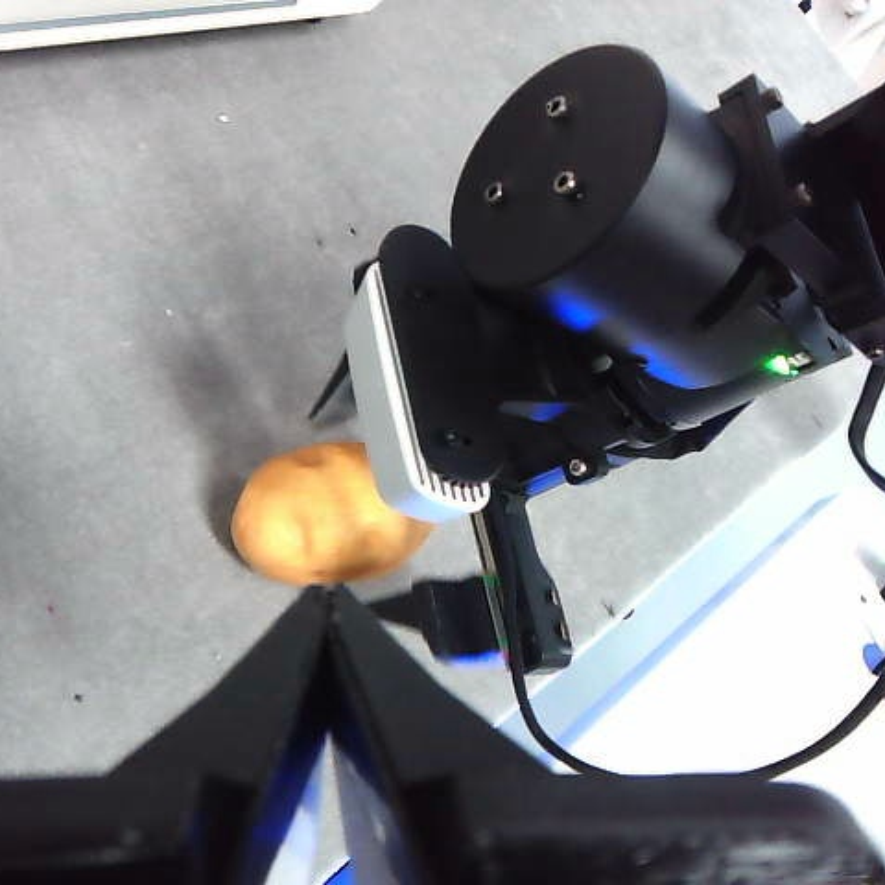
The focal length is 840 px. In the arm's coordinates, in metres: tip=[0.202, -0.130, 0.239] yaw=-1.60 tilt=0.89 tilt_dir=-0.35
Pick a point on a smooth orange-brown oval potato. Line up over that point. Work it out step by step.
Smooth orange-brown oval potato: pixel (314, 524)
Going straight down, the gripper lands at: (111, 786)
Gap right in the picture ≈ 0.064 m
Gap up in the picture ≈ 0.096 m
Picture right, in the arm's axes = (cos(yaw), sin(yaw)) = (cos(-1.60), sin(-1.60)) = (-0.029, -1.000)
Picture up, in the arm's axes = (-sin(yaw), cos(yaw)) = (1.000, -0.029)
Move = gap right × picture right + gap up × picture up = 0.064 × (-0.029, -1.000) + 0.096 × (1.000, -0.029) = (0.094, -0.067) m
Target = tip + move = (0.202, -0.130) + (0.094, -0.067) = (0.296, -0.197) m
Distance to move = √(0.094² + (-0.067)²) = 0.115 m
Lined up already (within 0.02 m)? 0.115 ≥ 0.02, so no
